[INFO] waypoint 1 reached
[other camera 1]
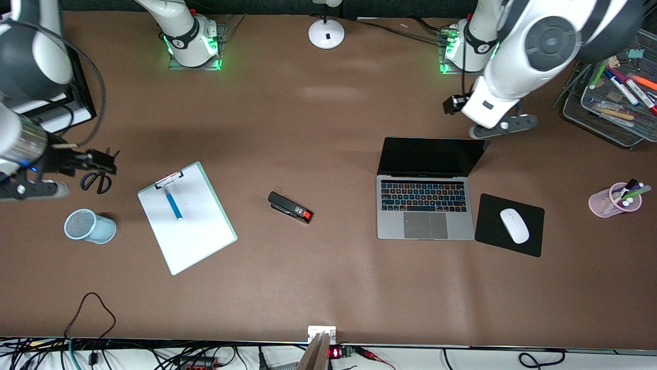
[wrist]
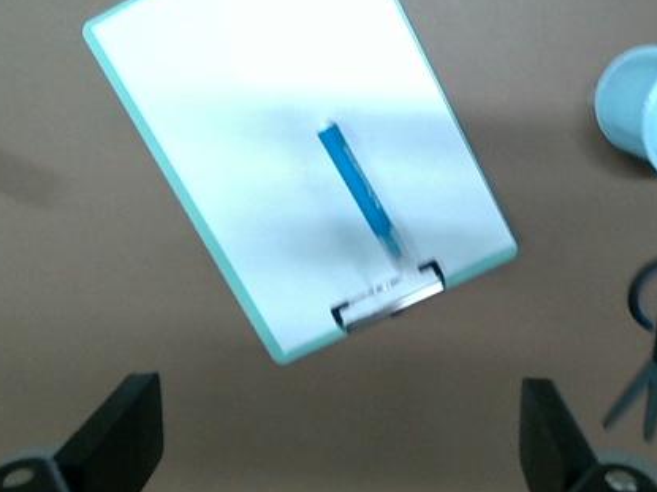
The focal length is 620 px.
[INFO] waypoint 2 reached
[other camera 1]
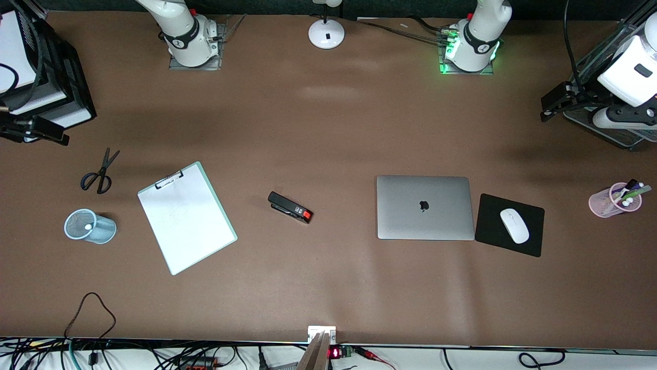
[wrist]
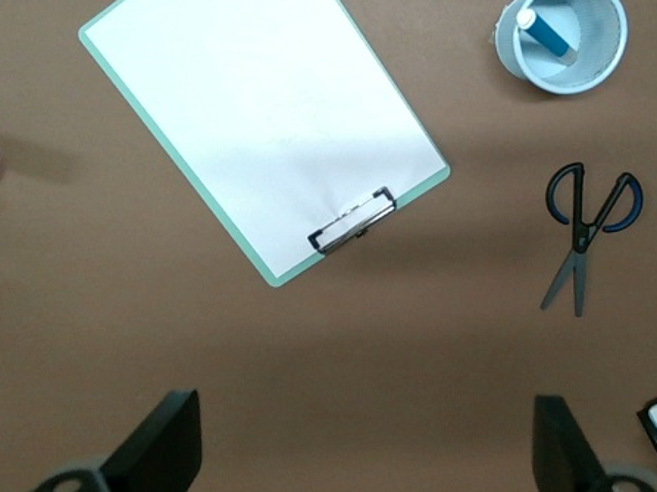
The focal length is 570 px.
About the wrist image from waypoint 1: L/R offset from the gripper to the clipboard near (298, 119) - 2 in to the left.
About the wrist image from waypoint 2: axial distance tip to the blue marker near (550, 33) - 14 in.
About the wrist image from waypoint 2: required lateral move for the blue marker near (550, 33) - Right.
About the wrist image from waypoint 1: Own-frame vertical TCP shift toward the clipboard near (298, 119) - Up.
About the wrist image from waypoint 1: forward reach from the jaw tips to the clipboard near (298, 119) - 12 in.
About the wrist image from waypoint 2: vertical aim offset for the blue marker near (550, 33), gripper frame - 7 in up.
